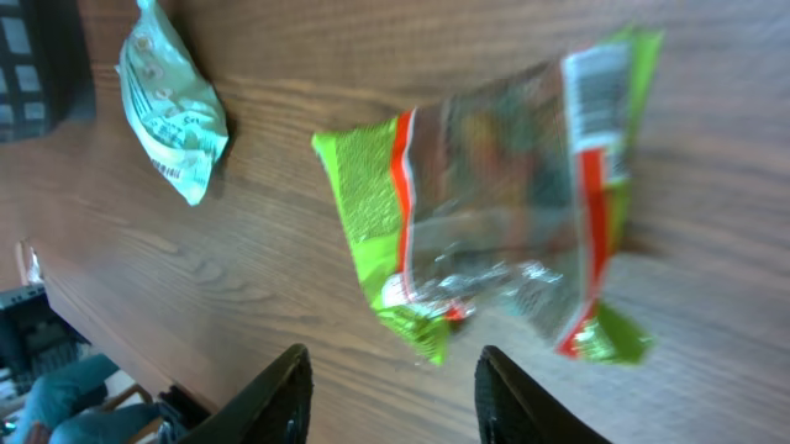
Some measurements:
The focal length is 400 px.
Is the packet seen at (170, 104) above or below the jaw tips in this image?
Above.
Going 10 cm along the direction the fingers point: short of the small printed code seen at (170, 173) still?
Yes.
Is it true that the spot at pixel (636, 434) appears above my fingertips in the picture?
No.
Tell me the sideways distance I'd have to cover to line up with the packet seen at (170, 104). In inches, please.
Left by 5.8 in.
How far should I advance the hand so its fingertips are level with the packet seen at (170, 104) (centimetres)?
Roughly 19.7 cm.
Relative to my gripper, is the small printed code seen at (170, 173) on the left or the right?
Left.
